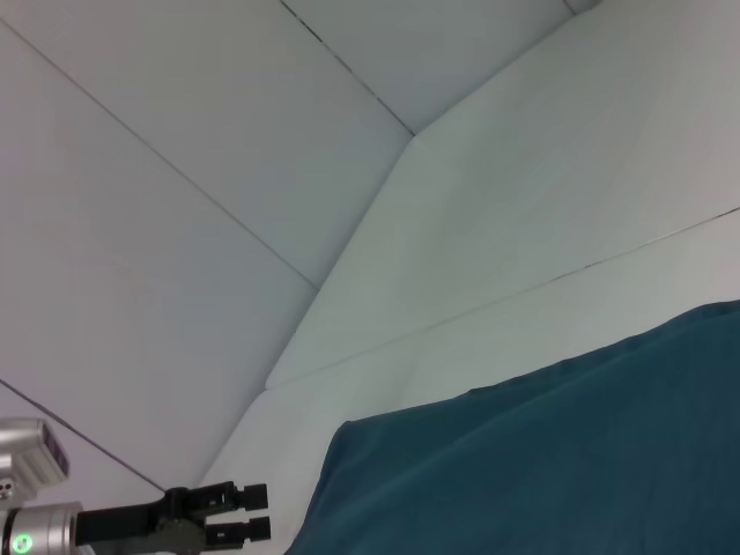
From the camera's viewpoint, the farther of pixel (520,520) and pixel (106,253) is pixel (106,253).
Looking through the camera, pixel (414,493) is about 49.7 cm away.
The 3D distance between pixel (106,253) and pixel (520,520) comes to 73.3 cm.
